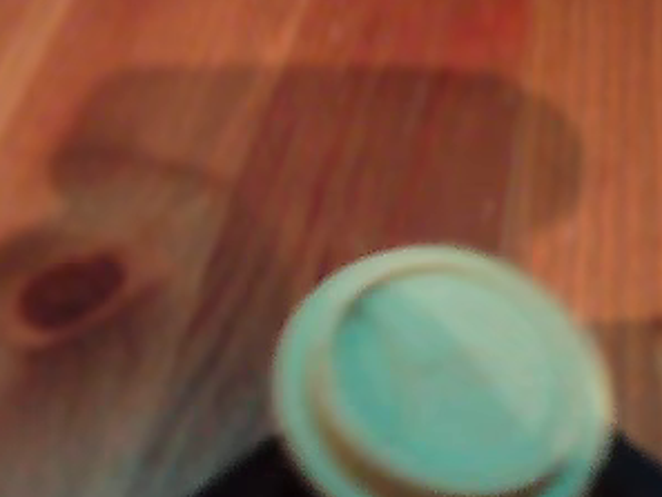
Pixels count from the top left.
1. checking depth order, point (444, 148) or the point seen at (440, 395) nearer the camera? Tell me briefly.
The point seen at (440, 395) is closest.
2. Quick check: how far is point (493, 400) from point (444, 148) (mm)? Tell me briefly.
They're about 88 millimetres apart.
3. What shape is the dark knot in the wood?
Oval
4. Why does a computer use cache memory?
It keeps frequently used data close to the processor so it can be reached faster than from main memory.
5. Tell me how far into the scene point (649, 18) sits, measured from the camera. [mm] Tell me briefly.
About 215 millimetres.
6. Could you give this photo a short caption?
Blurry close-up above a wooden surface
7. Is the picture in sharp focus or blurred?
Blurred
